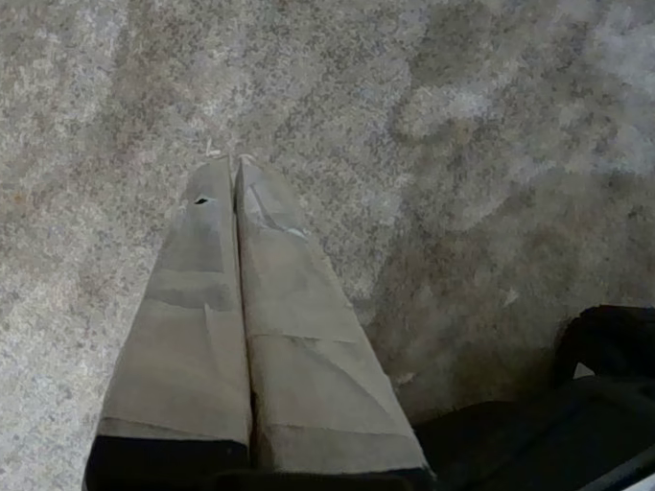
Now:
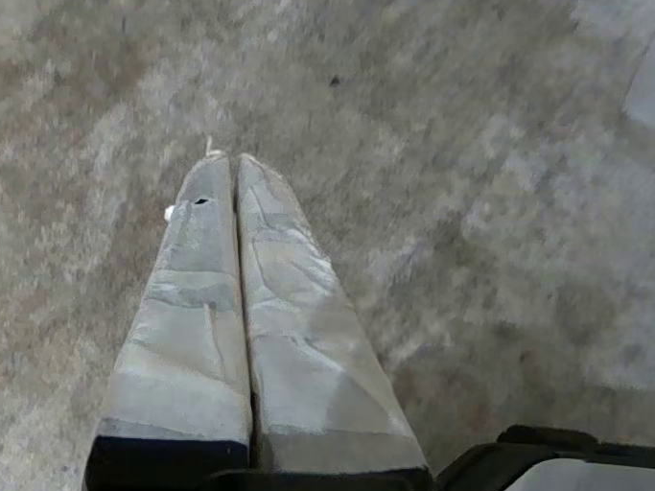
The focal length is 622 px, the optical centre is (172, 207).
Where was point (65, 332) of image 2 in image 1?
[65, 197]
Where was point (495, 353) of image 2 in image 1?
[598, 209]
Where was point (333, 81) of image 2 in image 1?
out of view
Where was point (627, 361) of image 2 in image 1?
out of view
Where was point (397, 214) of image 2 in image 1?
[497, 29]
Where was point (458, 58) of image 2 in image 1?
out of view
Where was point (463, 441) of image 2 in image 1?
[539, 309]
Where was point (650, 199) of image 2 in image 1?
out of view
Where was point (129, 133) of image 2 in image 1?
out of view
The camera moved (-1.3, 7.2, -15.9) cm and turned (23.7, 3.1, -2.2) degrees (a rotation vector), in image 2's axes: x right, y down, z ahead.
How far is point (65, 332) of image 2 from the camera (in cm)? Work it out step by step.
In image 1: (65, 197)
Lens distortion: small
Without the rotation = (65, 197) rotated by (-23.7, -3.1, 2.2) degrees = (14, 464)
Shift in y = 464 - 332 = 132 px
Pixels from centre = 464 - 207 = 257 px
Depth = (focal length * move down - pixels from centre * move ahead) / shift = (622 * 7.2 - 257 * (-15.9)) / 132 = (4478.4 - (-4086.3)) / 132 = 8564.7 / 132 = 64.9 cm
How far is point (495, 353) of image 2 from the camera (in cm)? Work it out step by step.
In image 1: (598, 209)
Lens distortion: small
Without the rotation = (598, 209) rotated by (-23.7, -3.1, 2.2) degrees = (583, 495)
Shift in y = 495 - 353 = 142 px
Pixels from centre = 495 - 207 = 288 px
Depth = (focal length * move down - pixels from centre * move ahead) / shift = (622 * 7.2 - 288 * (-15.9)) / 142 = (4478.4 - (-4579.2)) / 142 = 9057.6 / 142 = 63.8 cm
